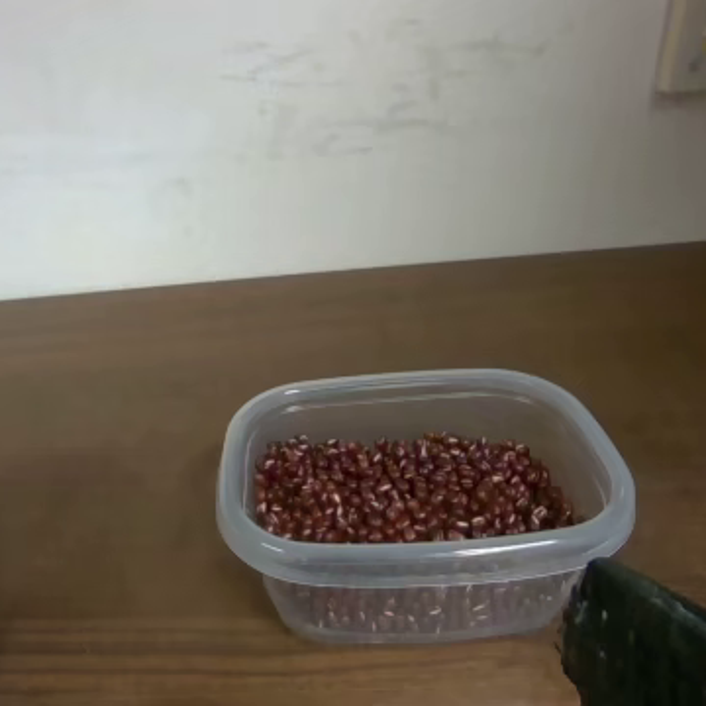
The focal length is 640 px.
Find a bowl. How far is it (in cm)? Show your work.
Position in the image: (428, 591)
Endpoints: (219, 521), (634, 493)
Size in pixels = sqrt((634 - 219)^2 + (521 - 493)^2) = 416 px
Physical size ≈ 15.4 cm
Depth = focal length * physical size / size in pixels = 640 * 15.4 / 416 = 23.7 cm
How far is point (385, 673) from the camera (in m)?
0.261
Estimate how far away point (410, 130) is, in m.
0.558
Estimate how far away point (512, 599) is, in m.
0.245
